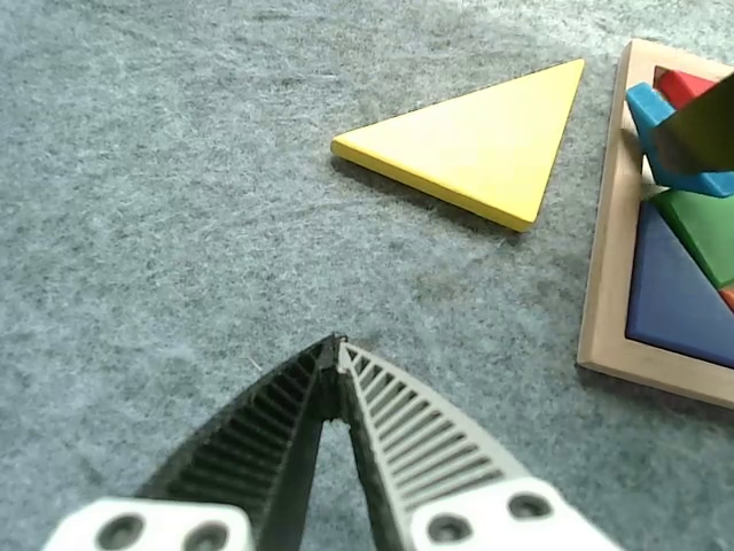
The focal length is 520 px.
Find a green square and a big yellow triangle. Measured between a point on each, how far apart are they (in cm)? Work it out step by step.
Green square: at (702, 218), depth ≈ 16.6 cm
Big yellow triangle: at (477, 149), depth ≈ 16.5 cm
Offset in the image plane ≈ 7.5 cm
Depth offset = 16.6 - 16.5 = 0.1 cm
Straight-line distance = √(offset in the image plane² + depth offset²) = √(7.5² + 0.1²) = 7.5 cm
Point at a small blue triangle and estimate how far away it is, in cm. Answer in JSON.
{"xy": [650, 109], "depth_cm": 16.4}
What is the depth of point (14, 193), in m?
0.155
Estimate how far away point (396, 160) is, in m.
0.160
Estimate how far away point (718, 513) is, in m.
0.151
